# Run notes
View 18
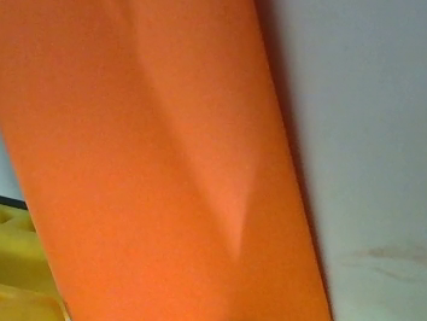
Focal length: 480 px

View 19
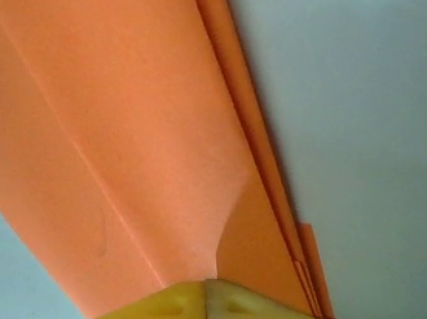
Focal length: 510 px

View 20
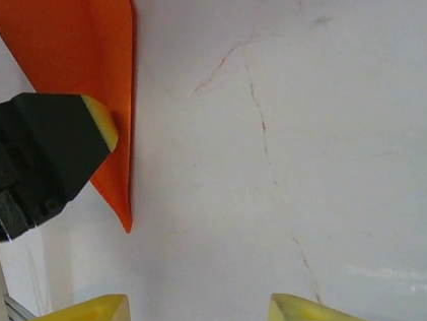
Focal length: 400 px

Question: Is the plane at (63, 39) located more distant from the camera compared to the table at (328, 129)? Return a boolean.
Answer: true

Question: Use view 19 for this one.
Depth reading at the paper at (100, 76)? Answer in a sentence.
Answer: From the lens, the paper at (100, 76) is about 9.0 cm away.

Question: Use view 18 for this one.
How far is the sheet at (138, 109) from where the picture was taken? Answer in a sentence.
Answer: The distance between the lens and the sheet at (138, 109) is 7.9 cm.

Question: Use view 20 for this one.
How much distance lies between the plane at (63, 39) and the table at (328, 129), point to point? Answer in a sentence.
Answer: The distance of the plane at (63, 39) from the table at (328, 129) is about 17.4 cm.

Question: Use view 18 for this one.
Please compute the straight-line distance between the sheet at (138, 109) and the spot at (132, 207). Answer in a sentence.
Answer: The 3D distance between the sheet at (138, 109) and the spot at (132, 207) comes to 2.2 cm.

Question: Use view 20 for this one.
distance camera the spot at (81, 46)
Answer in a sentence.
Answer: The camera is separated from the spot at (81, 46) by 24.0 cm.

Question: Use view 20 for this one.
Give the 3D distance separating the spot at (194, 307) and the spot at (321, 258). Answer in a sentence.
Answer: A string stretched from the spot at (194, 307) to the spot at (321, 258) would measure 10.4 cm.

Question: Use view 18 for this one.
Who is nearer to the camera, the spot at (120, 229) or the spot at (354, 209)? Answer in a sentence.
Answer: In the comparison between the spot at (120, 229) and the spot at (354, 209), the closer to the camera is the spot at (354, 209).

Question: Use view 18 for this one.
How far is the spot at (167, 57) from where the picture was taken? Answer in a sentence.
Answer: Measured from the camera, the spot at (167, 57) is 6.9 cm away.

